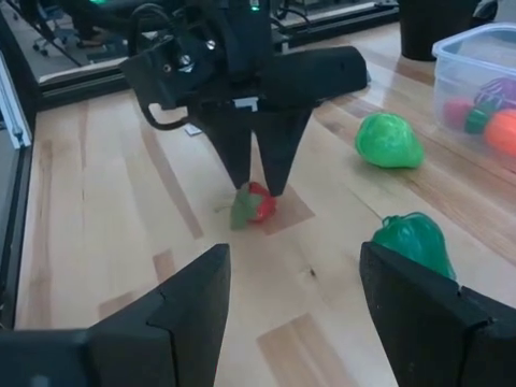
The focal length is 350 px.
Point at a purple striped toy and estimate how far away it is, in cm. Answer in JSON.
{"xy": [504, 92], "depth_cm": 29.1}
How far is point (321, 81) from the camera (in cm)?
20.0
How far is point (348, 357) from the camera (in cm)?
19.9
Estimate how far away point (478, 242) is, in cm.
25.5
